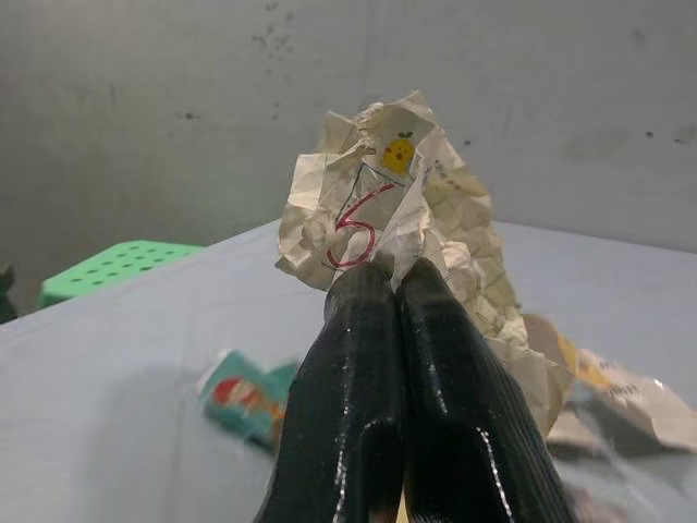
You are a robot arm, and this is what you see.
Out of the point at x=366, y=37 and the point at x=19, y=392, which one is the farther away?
the point at x=366, y=37
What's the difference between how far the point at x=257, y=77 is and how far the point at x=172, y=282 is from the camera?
425 mm
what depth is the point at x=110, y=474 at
216 mm
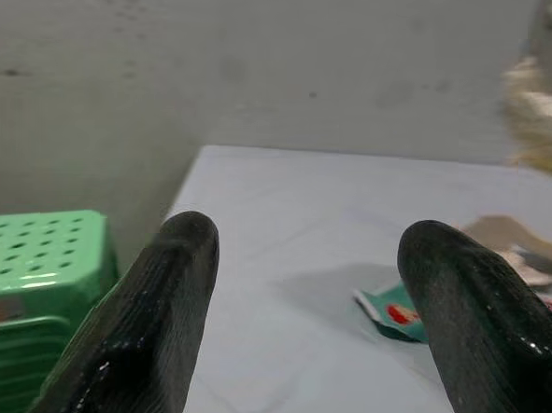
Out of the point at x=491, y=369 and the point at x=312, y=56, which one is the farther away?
the point at x=312, y=56
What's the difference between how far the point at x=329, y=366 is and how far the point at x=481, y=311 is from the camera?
188 mm
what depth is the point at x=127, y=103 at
826 mm
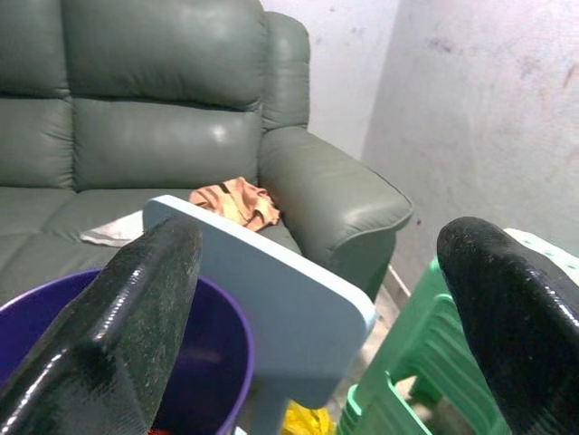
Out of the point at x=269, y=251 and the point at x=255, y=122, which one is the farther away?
the point at x=255, y=122
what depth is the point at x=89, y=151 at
996 mm
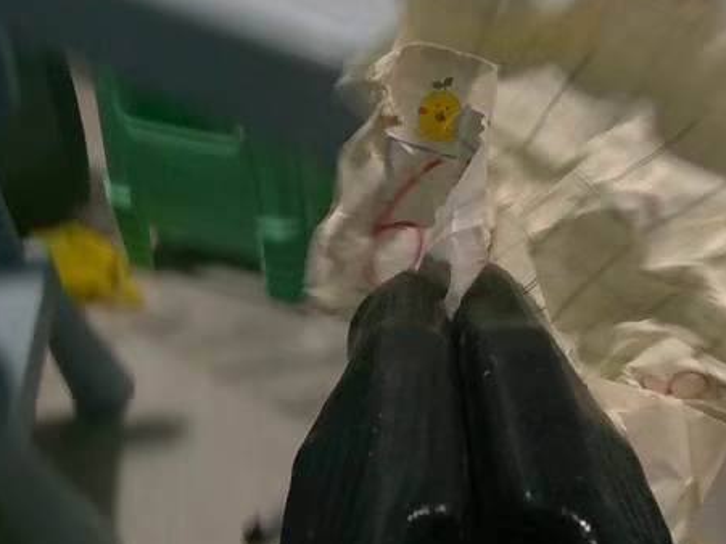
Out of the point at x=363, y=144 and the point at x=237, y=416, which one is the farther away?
the point at x=237, y=416
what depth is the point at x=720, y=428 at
105 mm
